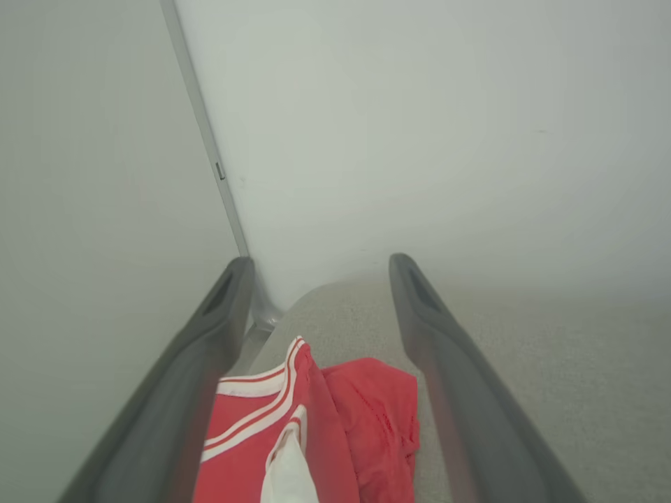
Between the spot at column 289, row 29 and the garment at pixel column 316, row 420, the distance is 53.6cm.
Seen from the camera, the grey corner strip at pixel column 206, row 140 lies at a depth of 63.3cm.
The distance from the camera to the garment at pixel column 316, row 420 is 25.7cm.
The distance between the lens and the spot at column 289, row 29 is 51.3cm.
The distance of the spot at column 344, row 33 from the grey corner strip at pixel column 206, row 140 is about 31.2cm.
